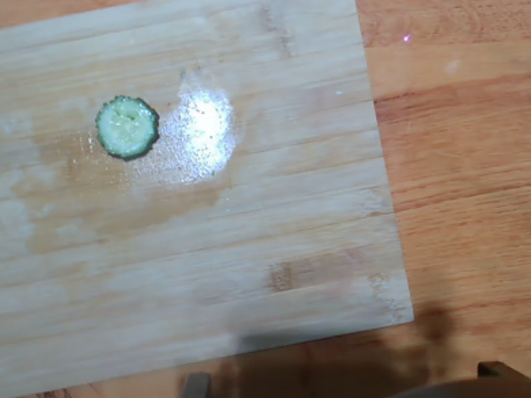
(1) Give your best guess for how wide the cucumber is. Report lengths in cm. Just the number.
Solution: 3.9
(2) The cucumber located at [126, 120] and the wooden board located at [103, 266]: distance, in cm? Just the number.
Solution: 9.8
